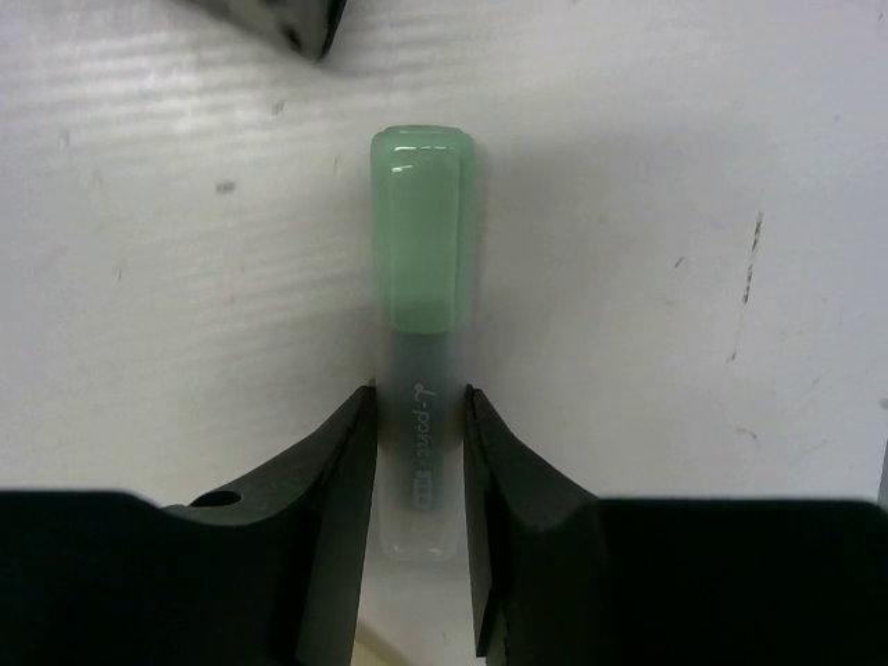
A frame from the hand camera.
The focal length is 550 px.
object width the green highlighter: 2 centimetres
the green highlighter depth value: 11 centimetres
